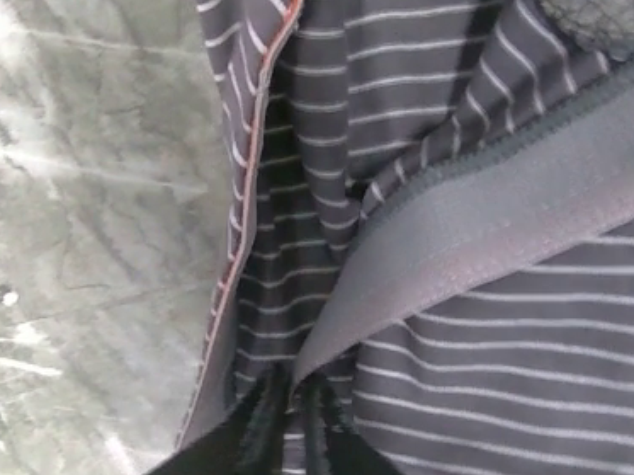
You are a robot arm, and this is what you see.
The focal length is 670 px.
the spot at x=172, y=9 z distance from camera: 5.9 inches
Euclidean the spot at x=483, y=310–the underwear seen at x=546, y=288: 0.5 inches
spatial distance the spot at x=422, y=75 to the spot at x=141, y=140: 2.6 inches
